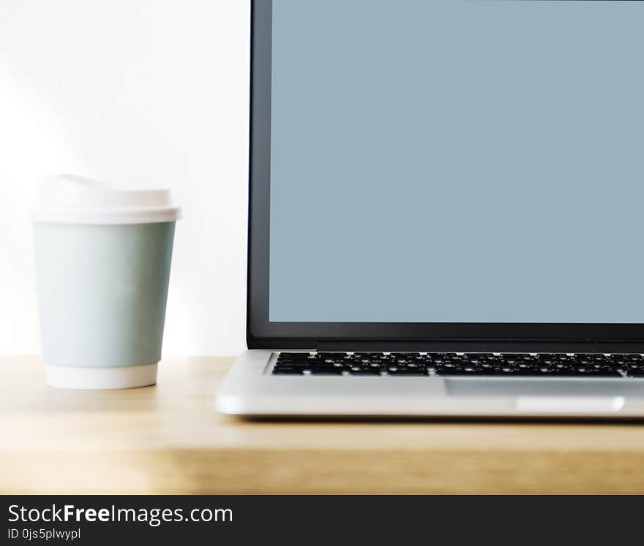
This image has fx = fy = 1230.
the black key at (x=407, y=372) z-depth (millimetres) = 592
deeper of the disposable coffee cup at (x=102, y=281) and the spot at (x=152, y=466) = disposable coffee cup at (x=102, y=281)
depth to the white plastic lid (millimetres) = 616
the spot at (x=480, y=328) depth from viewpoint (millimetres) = 661
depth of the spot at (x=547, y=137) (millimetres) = 661
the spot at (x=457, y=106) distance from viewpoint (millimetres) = 659
